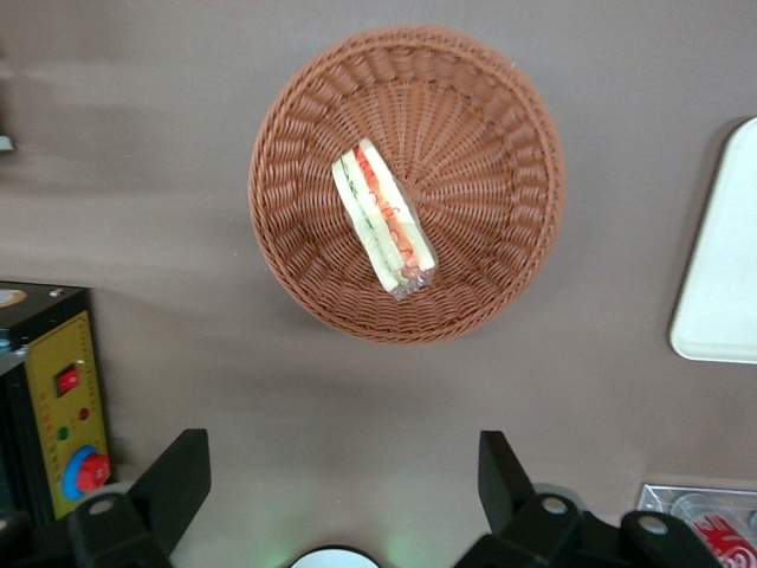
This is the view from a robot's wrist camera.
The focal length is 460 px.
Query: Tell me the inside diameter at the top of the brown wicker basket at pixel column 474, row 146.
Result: 10.8in.
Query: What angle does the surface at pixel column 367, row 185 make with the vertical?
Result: 43 deg.
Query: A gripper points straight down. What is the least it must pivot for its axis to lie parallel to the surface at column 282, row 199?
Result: 31 deg.
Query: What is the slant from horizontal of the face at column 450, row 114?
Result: 6 deg.
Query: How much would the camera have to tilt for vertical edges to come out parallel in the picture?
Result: 72 deg.
